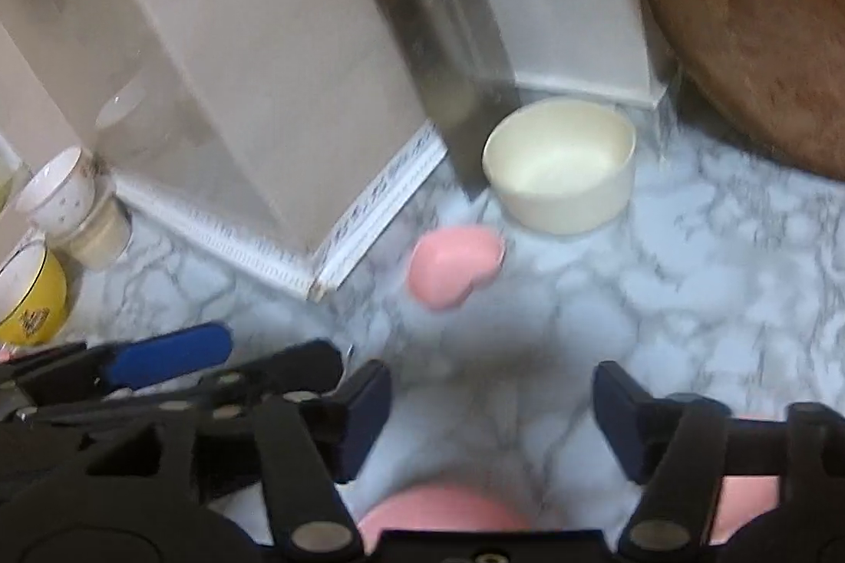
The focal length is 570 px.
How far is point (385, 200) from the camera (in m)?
0.425
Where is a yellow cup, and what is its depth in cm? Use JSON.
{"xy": [26, 300], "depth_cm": 46.5}
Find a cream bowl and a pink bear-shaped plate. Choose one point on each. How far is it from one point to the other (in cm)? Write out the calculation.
Cream bowl: at (559, 162), depth ≈ 47.9 cm
Pink bear-shaped plate: at (452, 261), depth ≈ 43.6 cm
Difference in the image plane ≈ 12.0 cm
Depth difference = 47.9 - 43.6 = 4.3 cm
Total distance = √(difference in the image plane² + depth difference²) = √(12.0² + 4.3²) = 12.7 cm
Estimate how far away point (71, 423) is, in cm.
11.3
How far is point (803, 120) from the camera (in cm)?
36.7
